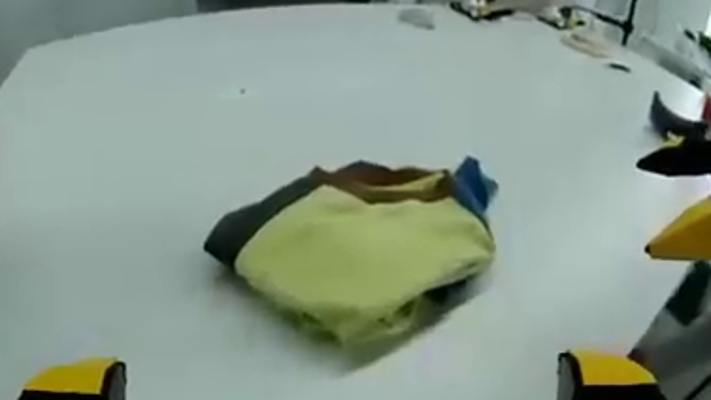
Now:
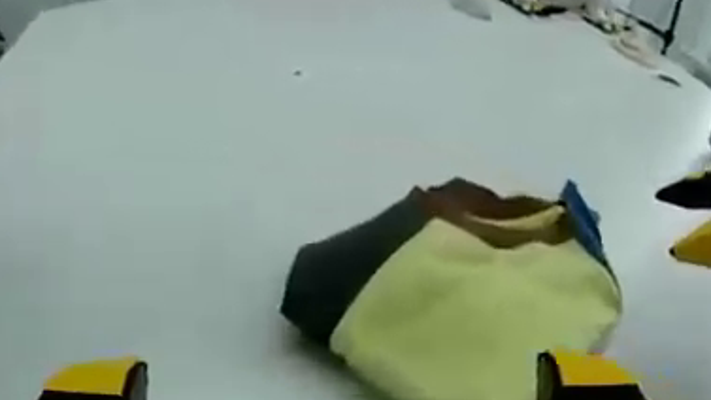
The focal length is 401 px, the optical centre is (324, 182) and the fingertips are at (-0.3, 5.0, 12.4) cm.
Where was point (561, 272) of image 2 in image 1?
[433, 221]
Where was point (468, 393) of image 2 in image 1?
[329, 298]
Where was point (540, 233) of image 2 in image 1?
[418, 193]
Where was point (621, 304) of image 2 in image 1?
[492, 246]
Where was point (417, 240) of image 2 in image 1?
[305, 200]
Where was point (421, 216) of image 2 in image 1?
[312, 184]
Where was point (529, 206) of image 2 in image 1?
[414, 175]
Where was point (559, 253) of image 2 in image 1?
[434, 208]
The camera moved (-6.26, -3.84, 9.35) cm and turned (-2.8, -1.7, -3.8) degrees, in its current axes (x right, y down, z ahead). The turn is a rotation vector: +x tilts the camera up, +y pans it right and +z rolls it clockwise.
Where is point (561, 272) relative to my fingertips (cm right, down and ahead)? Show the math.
Same point in image 1: (433, 221)
Lens distortion: too large to triangulate
Depth ≈ 23.4 cm
Right of the camera ≈ 16.1 cm
Down from the camera ≈ 6.2 cm
From the fingertips = (right, down, depth) - fingertips = (16.1, 6.2, 23.4) - (-0.3, 5.0, 12.4) = (16.4, 1.2, 11.0) cm
Between the fingers? no
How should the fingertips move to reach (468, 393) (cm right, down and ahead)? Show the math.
Same point in image 1: (329, 298)
Lens distortion: too large to triangulate
Depth ≈ 16.5 cm
Right of the camera ≈ 7.0 cm
Down from the camera ≈ 10.2 cm
From the fingertips = (right, down, depth) - fingertips = (7.0, 10.2, 16.5) - (-0.3, 5.0, 12.4) = (7.3, 5.2, 4.1) cm
Between the fingers? no
